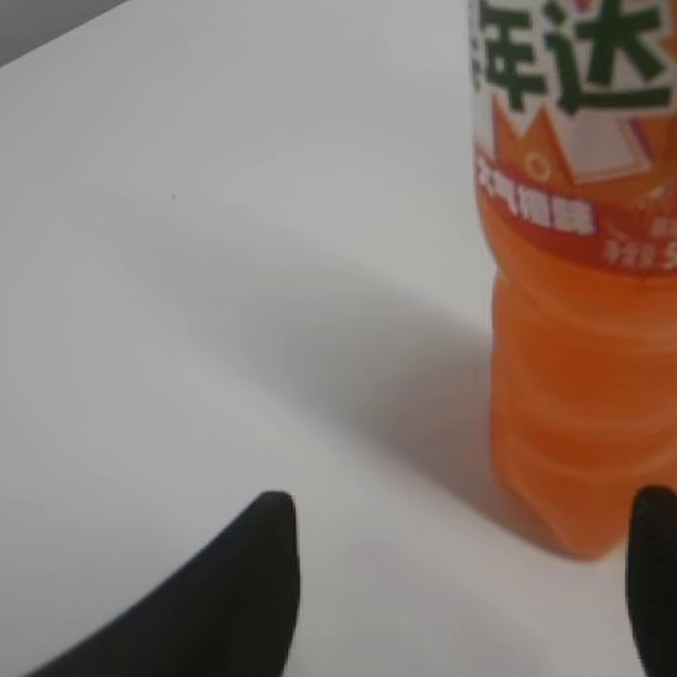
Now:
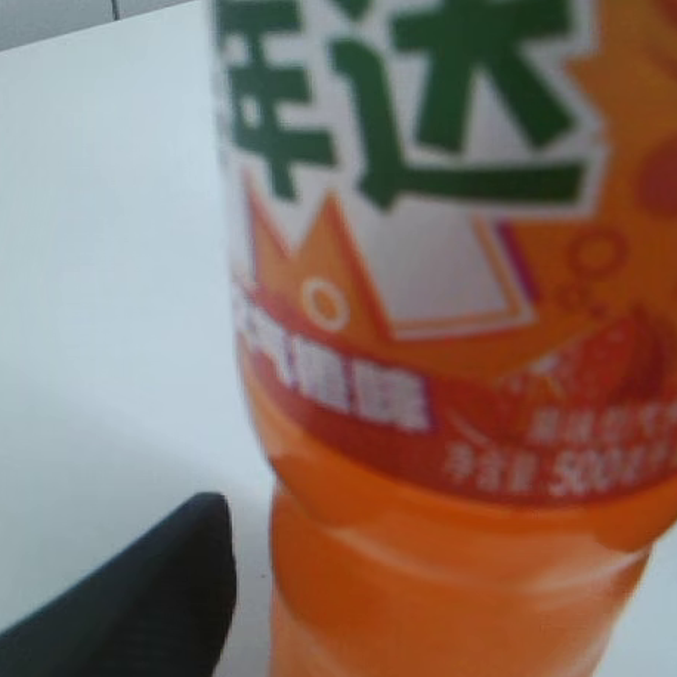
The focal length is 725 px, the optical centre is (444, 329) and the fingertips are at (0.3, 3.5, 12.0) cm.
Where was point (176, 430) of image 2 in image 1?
[409, 267]
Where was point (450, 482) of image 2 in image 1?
[606, 264]
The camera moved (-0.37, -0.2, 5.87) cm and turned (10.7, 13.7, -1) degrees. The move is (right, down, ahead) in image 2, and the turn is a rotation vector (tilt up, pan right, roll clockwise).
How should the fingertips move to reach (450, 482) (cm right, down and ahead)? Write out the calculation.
In image 1: (606, 264)
Lens distortion: small
Without the rotation = (606, 264) rotated by (-10.7, -13.7, 1) degrees = (430, 402)
Disparity in y = 402 - 482 = -80 px
Pixels from centre = 402 - 329 = 73 px
Depth = (focal length * move down - pixels from centre * move ahead) / disparity = (725 * (-0.2) - 73 * 5.87) / (-80) = (-145 - 428.51) / (-80) = -573.51 / (-80) = 7.2 cm
Right of the camera = (x - centre x) * depth / focal length = (450 - 444) * 7.2 / 725 = 0.1 cm
Down from the camera = (y - centre y) * depth / focal length = (482 - 329) * 7.2 / 725 = 1.5 cm
Offset = (right, down, depth) - fingertips = (0.1, 1.5, 7.2) - (0.3, 3.5, 12.0) = (-0.2, -2.0, -4.8) cm
Is that point where the fingertips would close? no
